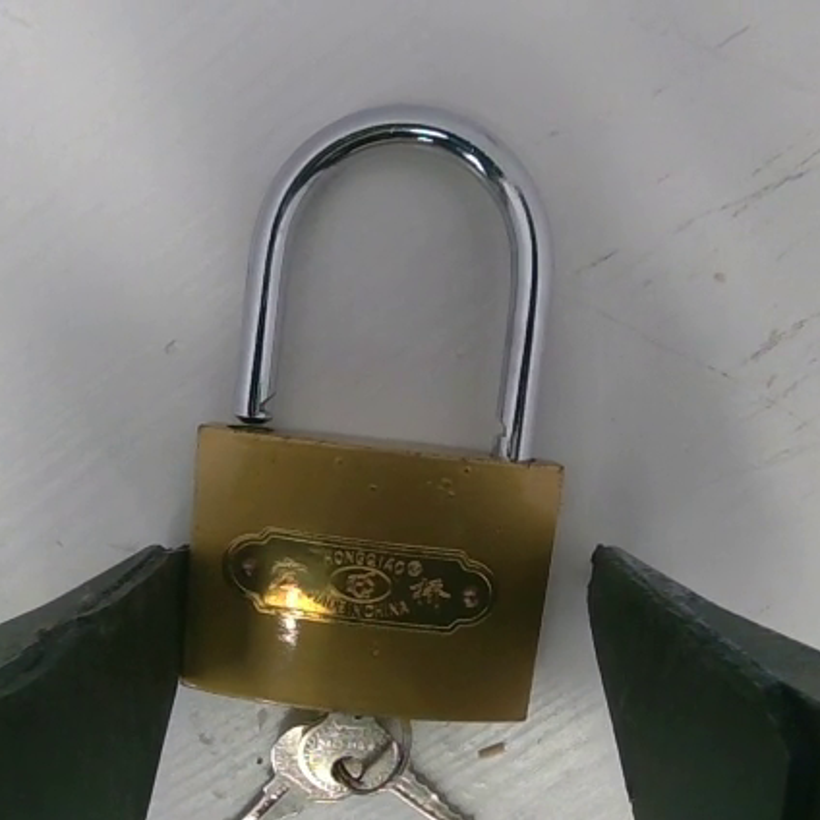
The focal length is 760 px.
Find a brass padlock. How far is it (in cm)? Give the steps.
Pixel: (368, 575)
Endpoints: (354, 710), (415, 108)
Size in pixels = √((415 − 354)² + (710 − 108)²) = 605 px
Actual size ≈ 11.0 cm
Depth = focal length × actual size / size in pixels = 760 × 11.0 / 605 = 13.8 cm
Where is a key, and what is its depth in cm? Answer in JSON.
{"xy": [291, 791], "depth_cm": 16.0}
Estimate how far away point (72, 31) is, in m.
0.139
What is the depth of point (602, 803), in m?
0.161
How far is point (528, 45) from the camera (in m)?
0.139
